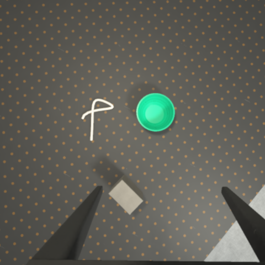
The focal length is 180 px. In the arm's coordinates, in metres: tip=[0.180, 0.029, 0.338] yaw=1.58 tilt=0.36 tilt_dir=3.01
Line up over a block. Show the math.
Block: pixel (126, 194)
Going straight down, the gripper lands at: (146, 155)
Offset right in the image ~ -0.044 m
Offset up in the image ~ -0.077 m
Image right, in the arm's axes = (cos(yaw), sin(yaw)) = (cos(1.58), sin(1.58)) = (-0.009, 1.000)
Image up, in the arm's axes = (-sin(yaw), cos(yaw)) = (-1.000, -0.009)
Move = offset right * image right + offset up * image up = -0.044 * (-0.009, 1.000) + (-0.077) * (-1.000, -0.009) = (0.077, -0.043) m
Goal = tip + move = (0.180, 0.029) + (0.077, -0.043) = (0.257, -0.014) m
Distance to move = sqrt(0.077**2 + (-0.043)**2) = 0.088 m
Lined up before moving (within 0.02 m)? 0.088 >= 0.02, so no
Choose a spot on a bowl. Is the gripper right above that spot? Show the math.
Bowl: pixel (155, 112)
Going straight down, the gripper lands at: (146, 155)
Offset right in the image ~ 0.022 m
Offset up in the image ~ 0.108 m
Image right, in the arm's axes = (cos(yaw), sin(yaw)) = (cos(1.58), sin(1.58)) = (-0.009, 1.000)
Image up, in the arm's axes = (-sin(yaw), cos(yaw)) = (-1.000, -0.009)
Move = offset right * image right + offset up * image up = 0.022 * (-0.009, 1.000) + 0.108 * (-1.000, -0.009) = (-0.108, 0.021) m
Goal = tip + move = (0.180, 0.029) + (-0.108, 0.021) = (0.072, 0.050) m
Distance to move = sqrt((-0.108)**2 + 0.021**2) = 0.110 m
Lined up (within 0.02 m)? 0.110 >= 0.02, so no
